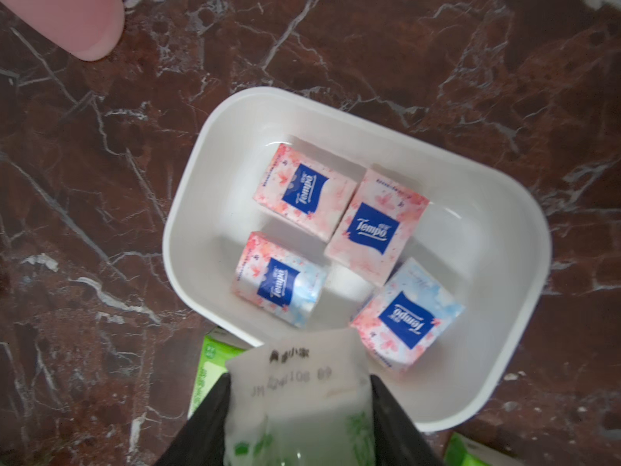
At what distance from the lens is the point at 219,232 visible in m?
0.252

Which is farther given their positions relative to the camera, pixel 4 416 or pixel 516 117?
pixel 4 416

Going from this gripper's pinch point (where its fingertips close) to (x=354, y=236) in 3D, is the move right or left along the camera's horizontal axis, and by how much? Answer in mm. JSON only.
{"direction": "right", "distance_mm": 39}

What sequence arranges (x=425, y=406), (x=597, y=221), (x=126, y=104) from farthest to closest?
(x=126, y=104), (x=597, y=221), (x=425, y=406)

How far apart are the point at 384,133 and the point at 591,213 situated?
0.600 feet

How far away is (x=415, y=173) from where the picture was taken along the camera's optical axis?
20.5 centimetres

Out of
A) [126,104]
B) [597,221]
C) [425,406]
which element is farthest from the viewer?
[126,104]

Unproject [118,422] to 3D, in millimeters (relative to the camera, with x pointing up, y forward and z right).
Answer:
(-191, 271, -208)

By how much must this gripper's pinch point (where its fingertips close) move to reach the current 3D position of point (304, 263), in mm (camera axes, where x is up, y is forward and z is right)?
(28, 120, -1)

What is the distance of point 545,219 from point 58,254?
0.487 metres

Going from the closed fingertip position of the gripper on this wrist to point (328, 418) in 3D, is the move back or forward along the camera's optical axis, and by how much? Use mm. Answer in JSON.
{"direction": "back", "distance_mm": 22}

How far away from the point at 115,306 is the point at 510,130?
1.353 feet

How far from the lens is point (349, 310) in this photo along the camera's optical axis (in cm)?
23.6

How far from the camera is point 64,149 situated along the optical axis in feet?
0.949

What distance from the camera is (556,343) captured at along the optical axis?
0.716ft

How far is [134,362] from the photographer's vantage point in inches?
10.61

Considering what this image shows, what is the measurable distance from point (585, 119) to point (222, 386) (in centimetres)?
30.9

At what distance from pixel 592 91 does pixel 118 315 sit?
0.473 metres

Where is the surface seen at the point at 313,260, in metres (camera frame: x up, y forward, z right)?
(-0.023, 0.241, 0.002)

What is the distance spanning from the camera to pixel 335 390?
0.075 metres

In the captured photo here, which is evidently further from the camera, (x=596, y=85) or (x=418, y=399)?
(x=596, y=85)

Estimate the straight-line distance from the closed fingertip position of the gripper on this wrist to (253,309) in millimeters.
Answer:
131

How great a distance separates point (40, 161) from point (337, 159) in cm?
34.9

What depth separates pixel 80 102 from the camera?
28.8 centimetres

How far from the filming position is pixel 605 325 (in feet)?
0.703

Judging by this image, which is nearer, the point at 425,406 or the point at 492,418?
the point at 425,406

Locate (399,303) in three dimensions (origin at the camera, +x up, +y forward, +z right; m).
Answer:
(-0.050, 0.203, 0.067)
